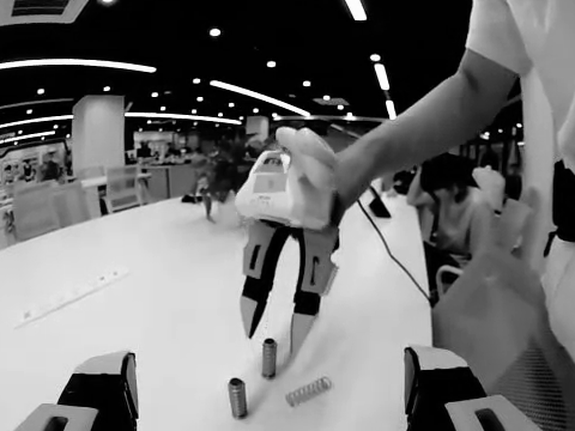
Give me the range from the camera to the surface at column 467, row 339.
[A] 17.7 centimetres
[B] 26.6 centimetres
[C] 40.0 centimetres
B
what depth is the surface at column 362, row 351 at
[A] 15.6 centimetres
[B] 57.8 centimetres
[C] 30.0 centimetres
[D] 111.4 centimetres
C
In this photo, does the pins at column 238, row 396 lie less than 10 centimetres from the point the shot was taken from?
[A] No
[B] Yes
A
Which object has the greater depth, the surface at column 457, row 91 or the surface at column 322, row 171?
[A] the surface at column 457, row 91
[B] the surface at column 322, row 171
A
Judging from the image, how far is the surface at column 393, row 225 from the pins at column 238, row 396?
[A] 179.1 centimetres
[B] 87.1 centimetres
B
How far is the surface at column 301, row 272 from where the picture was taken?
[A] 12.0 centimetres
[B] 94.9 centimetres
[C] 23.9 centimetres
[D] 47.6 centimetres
C
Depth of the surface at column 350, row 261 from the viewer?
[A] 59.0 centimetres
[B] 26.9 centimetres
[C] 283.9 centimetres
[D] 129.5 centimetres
A
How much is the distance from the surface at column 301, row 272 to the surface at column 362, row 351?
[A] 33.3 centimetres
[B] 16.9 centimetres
B
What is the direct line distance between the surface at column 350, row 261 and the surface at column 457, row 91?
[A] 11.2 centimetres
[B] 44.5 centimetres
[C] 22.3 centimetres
B
